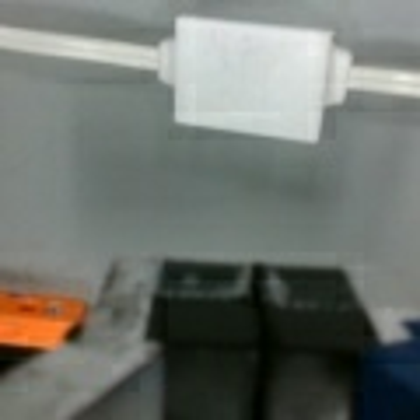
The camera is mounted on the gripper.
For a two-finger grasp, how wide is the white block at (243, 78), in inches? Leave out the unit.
1.1

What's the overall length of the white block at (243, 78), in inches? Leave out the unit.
1.7

